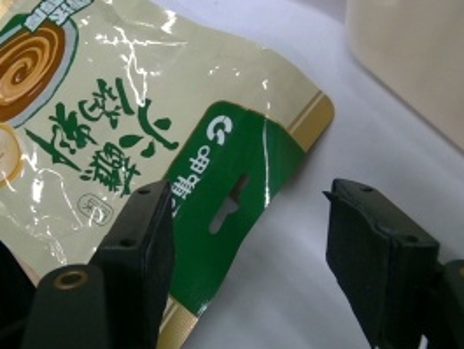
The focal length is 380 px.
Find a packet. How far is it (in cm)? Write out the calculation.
Pixel: (88, 99)
Endpoints: (15, 255), (201, 27)
Size in pixels = √((201 - 15)² + (255 - 27)²) = 294 px
Real size ≈ 13.0 cm
Distance from the camera = focal length · real size / size in pixels = 380 · 13.0 / 294 = 16.8 cm
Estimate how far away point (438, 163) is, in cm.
14.2
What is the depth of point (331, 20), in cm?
16.7
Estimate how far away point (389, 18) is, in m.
0.11
